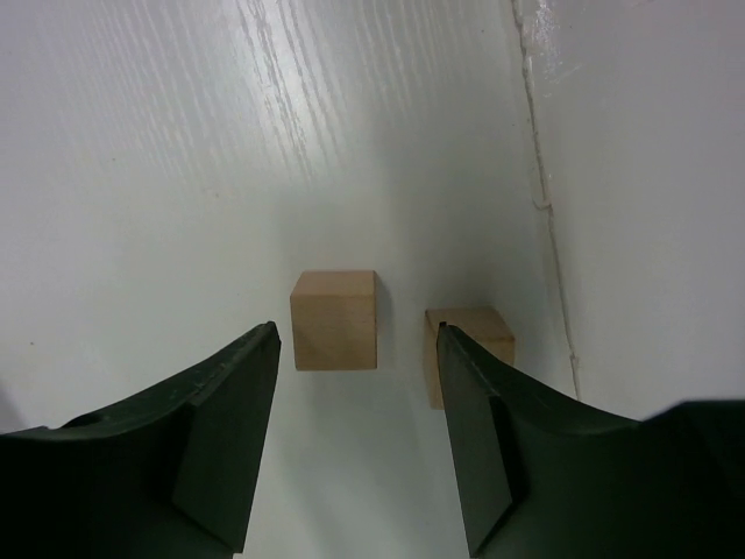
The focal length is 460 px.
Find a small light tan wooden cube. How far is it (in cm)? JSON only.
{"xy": [332, 303], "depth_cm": 15.7}
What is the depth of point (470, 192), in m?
0.173
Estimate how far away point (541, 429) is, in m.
0.062
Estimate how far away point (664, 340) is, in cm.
18.8
